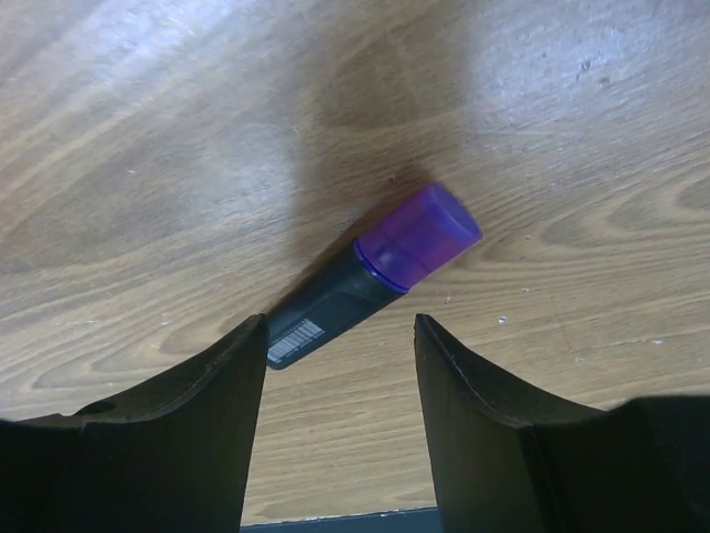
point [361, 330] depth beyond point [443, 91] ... 2.5 inches
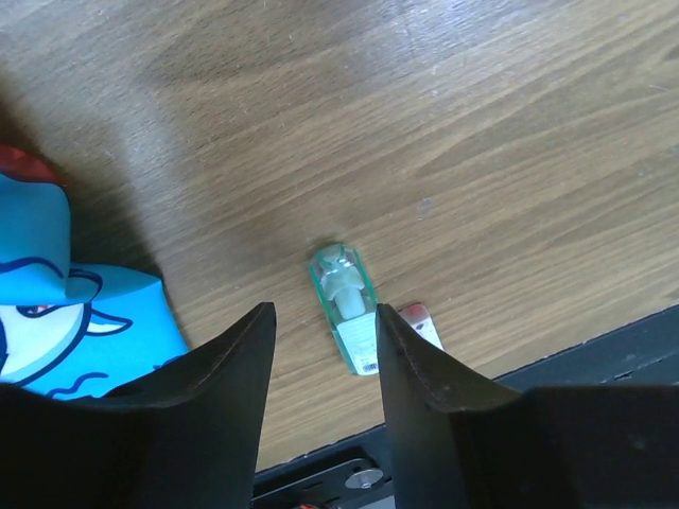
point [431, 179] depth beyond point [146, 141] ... 1.4 inches
